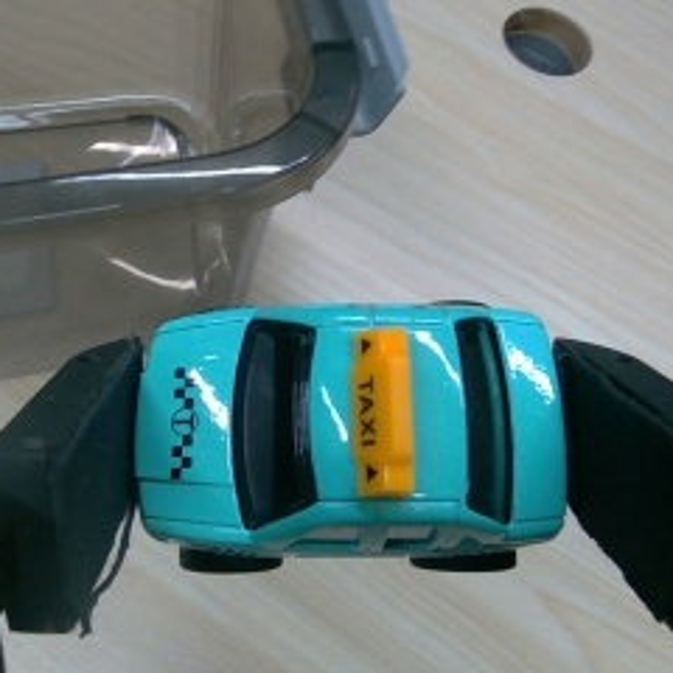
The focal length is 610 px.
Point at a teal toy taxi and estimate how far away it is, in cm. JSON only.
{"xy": [351, 427], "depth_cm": 7.4}
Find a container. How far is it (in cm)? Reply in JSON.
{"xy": [49, 136], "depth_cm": 27.1}
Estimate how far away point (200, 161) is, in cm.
12.0
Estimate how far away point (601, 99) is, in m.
0.316
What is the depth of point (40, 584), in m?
0.065
